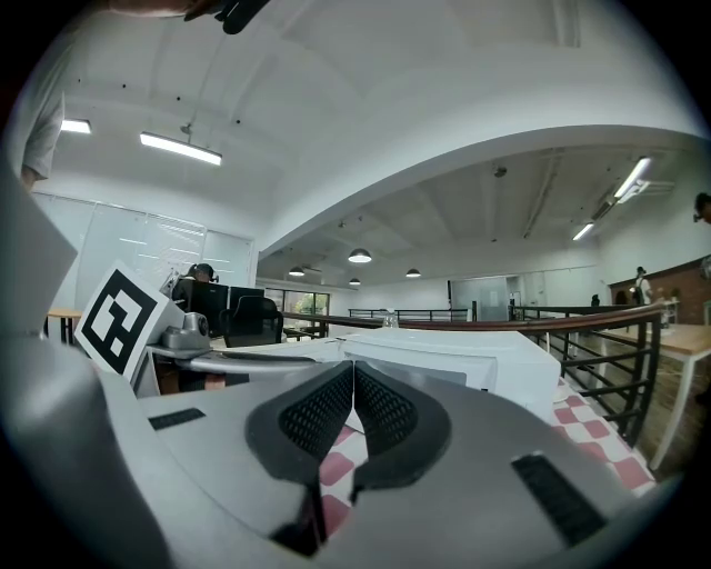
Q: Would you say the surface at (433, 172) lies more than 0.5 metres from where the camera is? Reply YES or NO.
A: YES.
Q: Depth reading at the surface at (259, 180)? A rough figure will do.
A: Approx. 2.9 metres.
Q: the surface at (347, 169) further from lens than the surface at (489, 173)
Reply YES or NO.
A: NO.
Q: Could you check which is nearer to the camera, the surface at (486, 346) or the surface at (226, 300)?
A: The surface at (486, 346).
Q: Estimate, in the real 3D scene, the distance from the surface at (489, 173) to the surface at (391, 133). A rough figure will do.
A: Approx. 2.2 metres.
